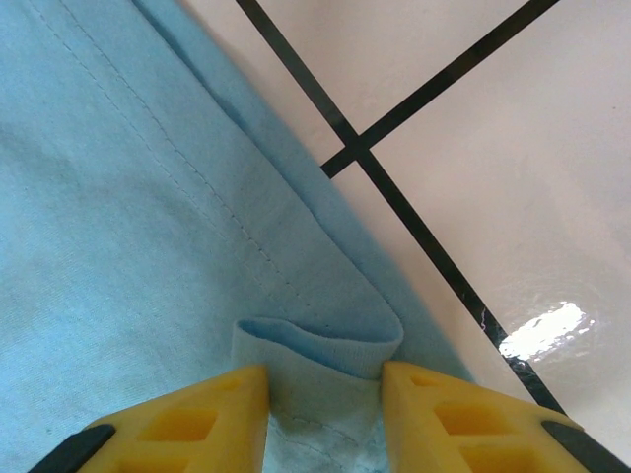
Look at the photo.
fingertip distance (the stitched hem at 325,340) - 1 cm.
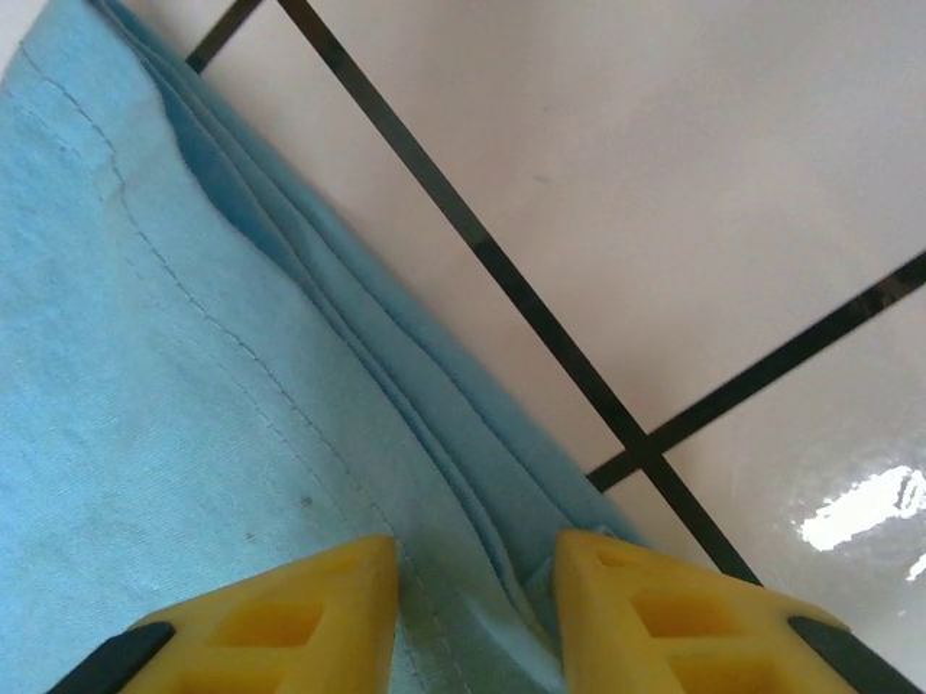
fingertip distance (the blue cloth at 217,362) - 6 cm.
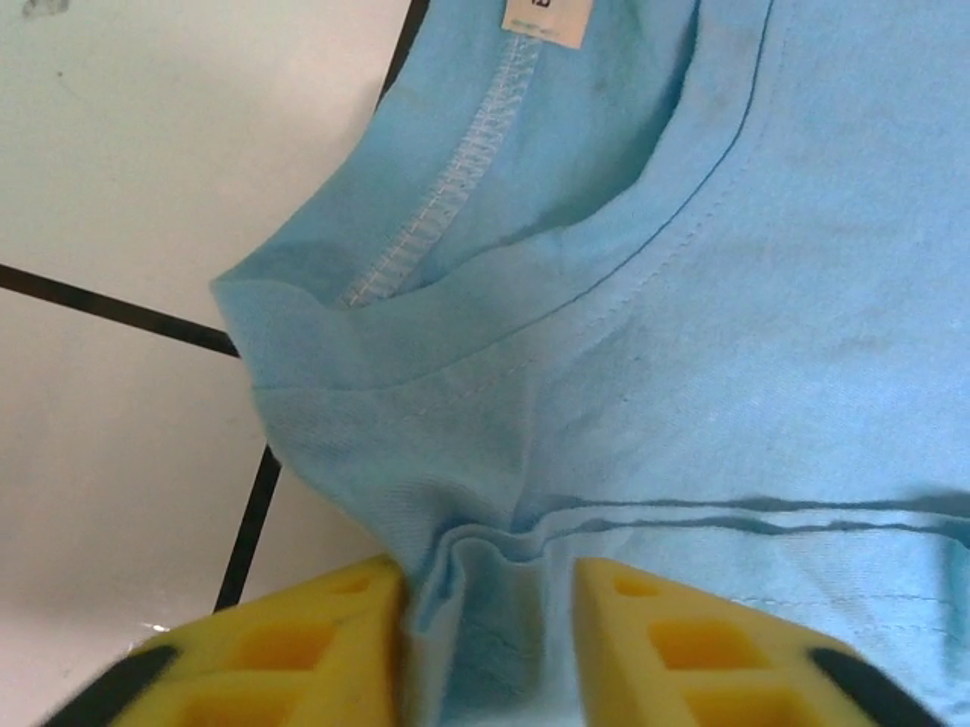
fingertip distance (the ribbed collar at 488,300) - 5 cm.
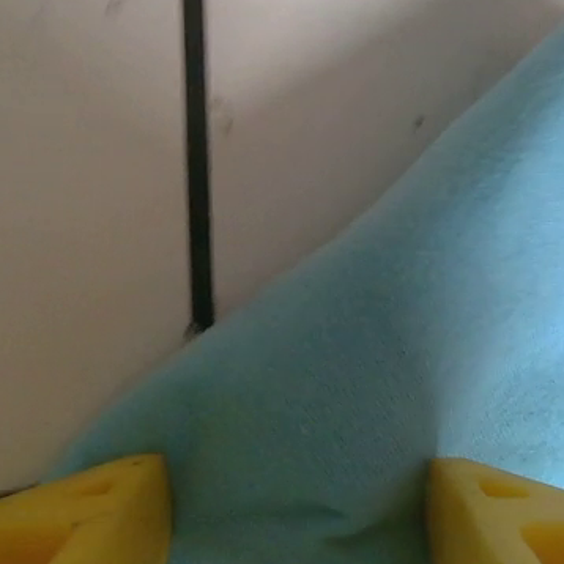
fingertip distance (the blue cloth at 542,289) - 5 cm.
